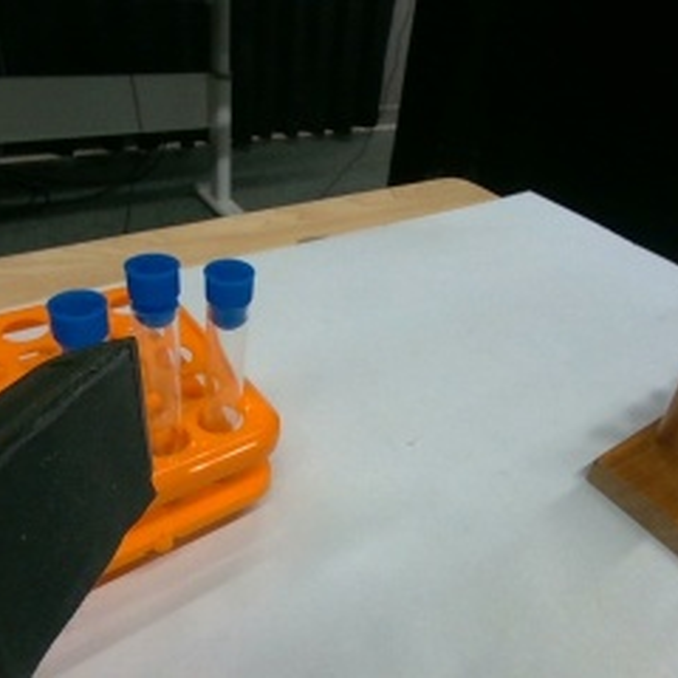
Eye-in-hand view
If this image were projected onto a see-through screen, is the blue-capped test tube near (230, 275) on the left or right for viewers behind the screen? Right.
Pushing the blue cap near (151, 269) from its left side in the image, would it travel toward the edge or the middle of the photo? The middle.
